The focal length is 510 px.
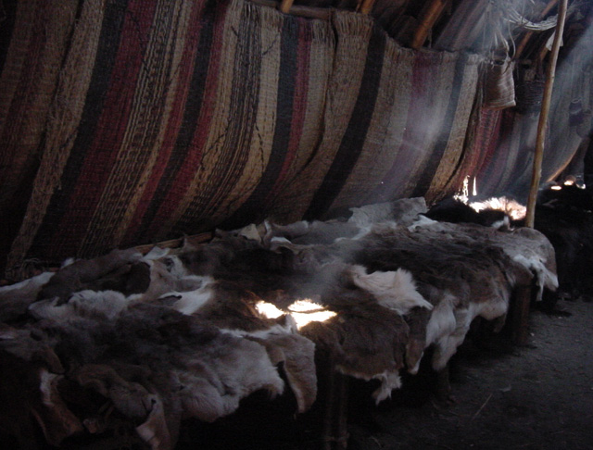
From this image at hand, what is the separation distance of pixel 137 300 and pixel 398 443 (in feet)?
3.69

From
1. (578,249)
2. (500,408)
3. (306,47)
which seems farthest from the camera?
(578,249)

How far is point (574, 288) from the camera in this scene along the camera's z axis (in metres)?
4.04

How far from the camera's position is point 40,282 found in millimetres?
1813

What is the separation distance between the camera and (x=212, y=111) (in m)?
2.36

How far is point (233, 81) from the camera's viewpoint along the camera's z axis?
2416 millimetres

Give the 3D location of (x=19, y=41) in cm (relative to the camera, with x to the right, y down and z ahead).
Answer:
(-90, -60, 165)

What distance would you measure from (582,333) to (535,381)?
98 centimetres

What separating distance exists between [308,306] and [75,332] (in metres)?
0.86

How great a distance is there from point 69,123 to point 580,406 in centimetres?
250

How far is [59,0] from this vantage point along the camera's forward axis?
1.73m

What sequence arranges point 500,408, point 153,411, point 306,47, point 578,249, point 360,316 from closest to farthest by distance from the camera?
1. point 153,411
2. point 360,316
3. point 500,408
4. point 306,47
5. point 578,249

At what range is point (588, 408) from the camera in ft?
7.51

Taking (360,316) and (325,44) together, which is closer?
(360,316)

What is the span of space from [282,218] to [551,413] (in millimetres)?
1797

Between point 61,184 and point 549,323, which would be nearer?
point 61,184

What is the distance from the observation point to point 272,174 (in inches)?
111

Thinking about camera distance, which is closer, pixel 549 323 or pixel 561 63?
pixel 549 323

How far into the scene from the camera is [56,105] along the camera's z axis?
71.9 inches

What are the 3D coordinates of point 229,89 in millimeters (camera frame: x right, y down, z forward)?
(-320, -646, 2406)

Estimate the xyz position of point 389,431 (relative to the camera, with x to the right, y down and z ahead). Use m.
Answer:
(0.37, 0.83, 2.03)

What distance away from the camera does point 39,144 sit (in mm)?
1854

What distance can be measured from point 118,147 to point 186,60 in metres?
0.49
